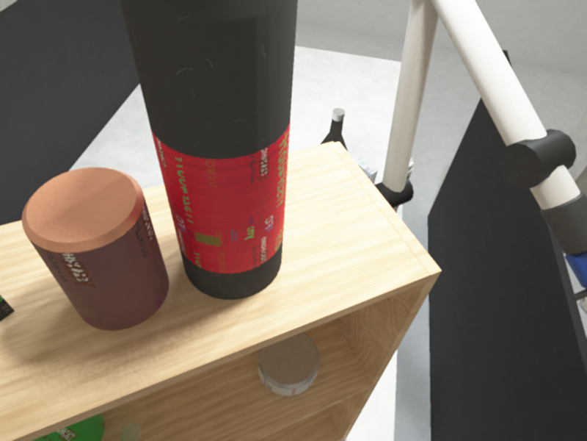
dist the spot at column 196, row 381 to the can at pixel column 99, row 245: 38.8 centimetres
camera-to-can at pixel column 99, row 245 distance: 25.6 centimetres
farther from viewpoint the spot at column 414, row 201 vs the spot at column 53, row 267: the spot at column 414, row 201
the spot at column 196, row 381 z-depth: 58.4 centimetres
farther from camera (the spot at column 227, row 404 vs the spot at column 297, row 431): the spot at column 297, row 431
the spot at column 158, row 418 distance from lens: 55.1 centimetres
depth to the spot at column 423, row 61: 78.0 centimetres
